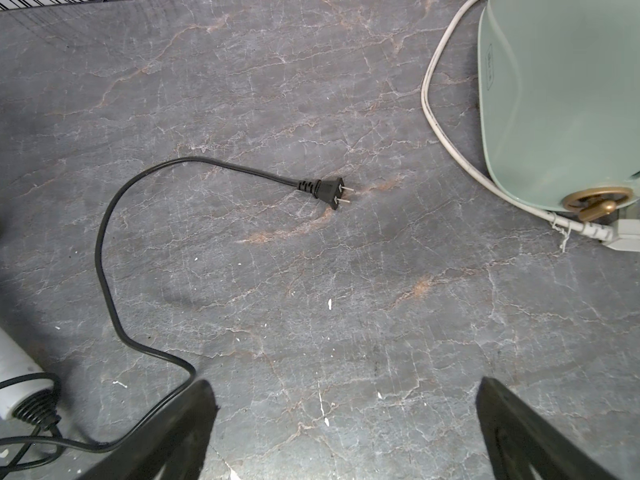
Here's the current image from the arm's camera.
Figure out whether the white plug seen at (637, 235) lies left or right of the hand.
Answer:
Right
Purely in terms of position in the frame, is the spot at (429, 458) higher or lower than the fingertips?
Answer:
Lower
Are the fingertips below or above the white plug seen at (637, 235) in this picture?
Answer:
Below
